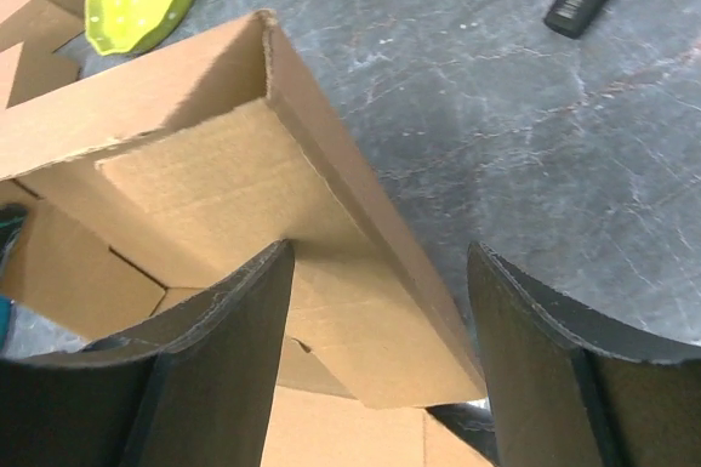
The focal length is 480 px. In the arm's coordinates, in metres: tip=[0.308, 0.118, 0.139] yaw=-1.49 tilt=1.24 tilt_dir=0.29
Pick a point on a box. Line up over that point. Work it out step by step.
Box: pixel (206, 151)
Spot straight below the gripper: (379, 251)
Error right in the image ≈ -0.018 m
Error up in the image ≈ 0.020 m
Image right, in the arm's axes = (cos(yaw), sin(yaw)) = (cos(-1.49), sin(-1.49)) = (0.081, -0.997)
Image up, in the arm's axes = (-sin(yaw), cos(yaw)) = (0.997, 0.081)
Move = error right × image right + error up × image up = -0.018 × (0.081, -0.997) + 0.020 × (0.997, 0.081) = (0.018, 0.020) m
New position = tip + move = (0.308, 0.118) + (0.018, 0.020) = (0.326, 0.138) m
Length of the move = √(0.018² + 0.020²) = 0.027 m
Lined up to begin with (within 0.02 m)? 0.027 ≥ 0.02, so no
